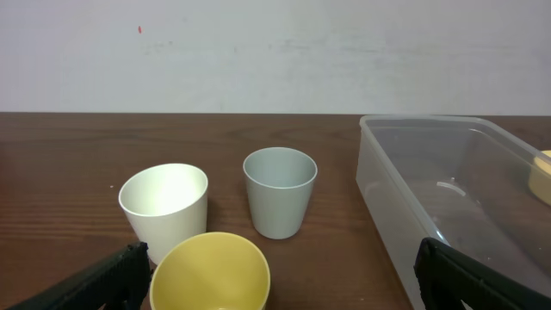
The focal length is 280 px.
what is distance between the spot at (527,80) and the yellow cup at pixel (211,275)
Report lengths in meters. ~0.732 meters.
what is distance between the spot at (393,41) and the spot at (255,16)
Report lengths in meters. ~0.267 meters.
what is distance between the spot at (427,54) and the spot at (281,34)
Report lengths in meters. ~0.291 meters.
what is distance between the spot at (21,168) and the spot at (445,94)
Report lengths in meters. ~0.778 meters.
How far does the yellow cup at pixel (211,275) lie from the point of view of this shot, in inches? ~8.9 inches.
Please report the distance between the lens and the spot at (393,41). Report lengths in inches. ~21.0 inches.
